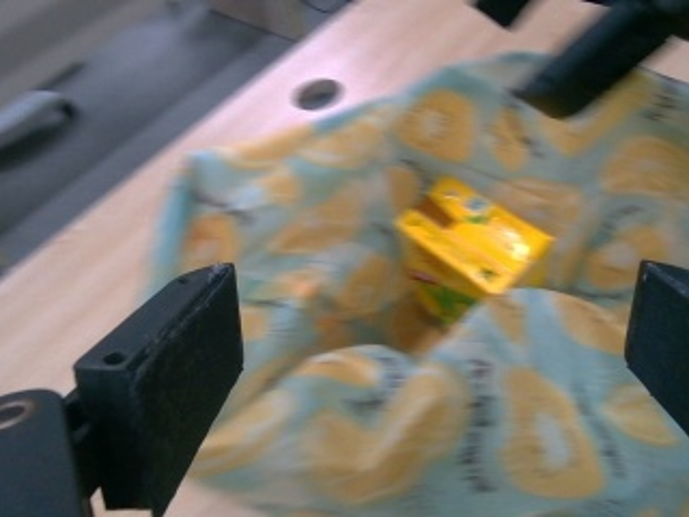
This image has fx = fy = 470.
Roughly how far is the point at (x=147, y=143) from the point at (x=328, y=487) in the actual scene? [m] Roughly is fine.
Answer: about 1.61 m
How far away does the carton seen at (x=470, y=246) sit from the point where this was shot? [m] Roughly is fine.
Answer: about 0.21 m
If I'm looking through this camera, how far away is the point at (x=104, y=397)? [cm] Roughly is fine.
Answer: about 6 cm
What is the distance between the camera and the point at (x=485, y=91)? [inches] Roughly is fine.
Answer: about 8 in
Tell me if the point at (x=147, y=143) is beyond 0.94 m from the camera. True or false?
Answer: true
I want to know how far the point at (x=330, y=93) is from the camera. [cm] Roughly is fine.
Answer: about 48 cm
